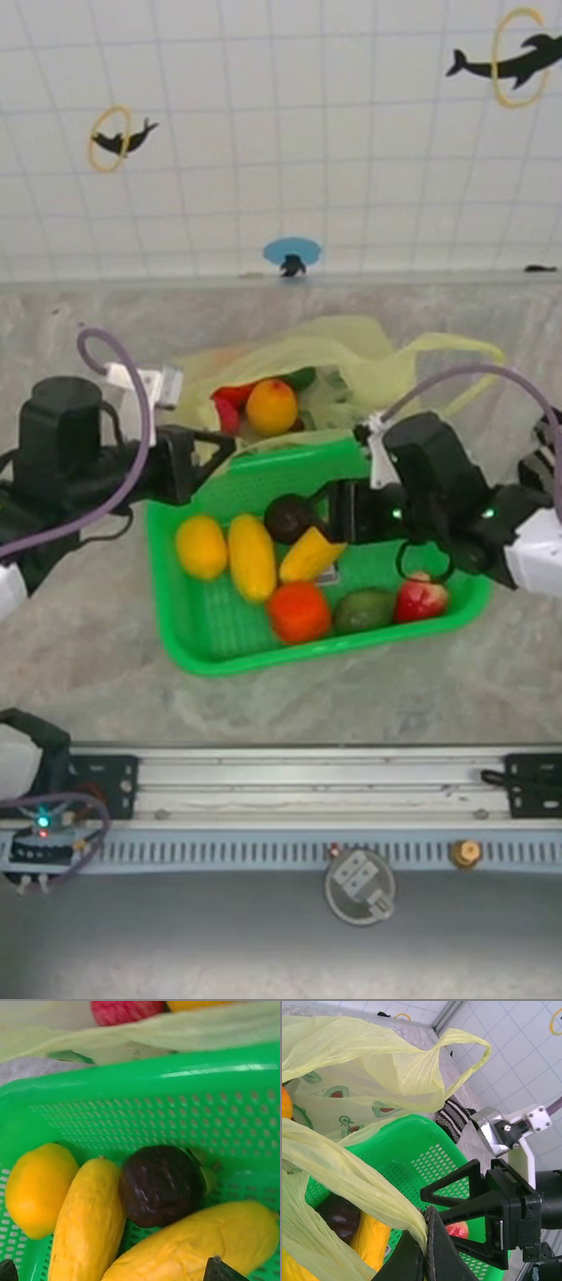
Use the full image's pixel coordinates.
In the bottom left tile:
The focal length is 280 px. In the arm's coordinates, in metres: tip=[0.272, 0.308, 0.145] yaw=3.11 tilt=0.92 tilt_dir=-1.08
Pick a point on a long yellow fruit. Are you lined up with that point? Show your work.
Long yellow fruit: pixel (86, 1236)
Spot straight below the gripper: (189, 1268)
Error right in the picture ~ -0.074 m
Error up in the picture ~ 0.022 m
Picture right, in the arm's axes = (cos(yaw), sin(yaw)) = (cos(3.11), sin(3.11)) = (-1.000, 0.032)
Picture up, in the arm's axes = (-sin(yaw), cos(yaw)) = (-0.032, -1.000)
Move = error right * picture right + error up * picture up = -0.074 * (-1.000, 0.032) + 0.022 * (-0.032, -1.000) = (0.073, -0.024) m
Target = tip + move = (0.272, 0.308) + (0.073, -0.024) = (0.345, 0.284) m
Distance to move = sqrt(0.073**2 + (-0.024)**2) = 0.077 m
Lined up (within 0.02 m)? 0.077 >= 0.02, so no
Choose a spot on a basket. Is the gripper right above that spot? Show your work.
Basket: pixel (173, 1064)
Spot straight below the gripper: (189, 1268)
Error right in the picture ~ 0.018 m, after correcting for the viewing angle (in raw pixels, the point is left of the landing spot)
Error up in the picture ~ 0.100 m
Picture right, in the arm's axes = (cos(yaw), sin(yaw)) = (cos(3.11), sin(3.11)) = (-1.000, 0.032)
Picture up, in the arm's axes = (-sin(yaw), cos(yaw)) = (-0.032, -1.000)
Move = error right * picture right + error up * picture up = 0.018 * (-1.000, 0.032) + 0.100 * (-0.032, -1.000) = (-0.021, -0.099) m
Target = tip + move = (0.272, 0.308) + (-0.021, -0.099) = (0.251, 0.209) m
Distance to move = sqrt((-0.021)**2 + (-0.099)**2) = 0.101 m
Lined up (within 0.02 m)? 0.101 >= 0.02, so no
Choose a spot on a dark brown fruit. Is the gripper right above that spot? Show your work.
Dark brown fruit: pixel (161, 1185)
Spot straight below the gripper: (189, 1268)
Error right in the picture ~ -0.012 m
Error up in the picture ~ 0.051 m
Picture right, in the arm's axes = (cos(yaw), sin(yaw)) = (cos(3.11), sin(3.11)) = (-1.000, 0.032)
Picture up, in the arm's axes = (-sin(yaw), cos(yaw)) = (-0.032, -1.000)
Move = error right * picture right + error up * picture up = -0.012 * (-1.000, 0.032) + 0.051 * (-0.032, -1.000) = (0.010, -0.051) m
Target = tip + move = (0.272, 0.308) + (0.010, -0.051) = (0.282, 0.257) m
Distance to move = sqrt(0.010**2 + (-0.051)**2) = 0.052 m
Lined up (within 0.02 m)? 0.052 >= 0.02, so no
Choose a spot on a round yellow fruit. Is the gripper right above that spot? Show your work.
Round yellow fruit: pixel (39, 1188)
Spot straight below the gripper: (189, 1268)
Error right in the picture ~ -0.120 m
Error up in the picture ~ 0.063 m
Picture right, in the arm's axes = (cos(yaw), sin(yaw)) = (cos(3.11), sin(3.11)) = (-1.000, 0.032)
Picture up, in the arm's axes = (-sin(yaw), cos(yaw)) = (-0.032, -1.000)
Move = error right * picture right + error up * picture up = -0.120 * (-1.000, 0.032) + 0.063 * (-0.032, -1.000) = (0.118, -0.067) m
Target = tip + move = (0.272, 0.308) + (0.118, -0.067) = (0.390, 0.241) m
Distance to move = sqrt(0.118**2 + (-0.067)**2) = 0.136 m
Lined up (within 0.02 m)? 0.136 >= 0.02, so no
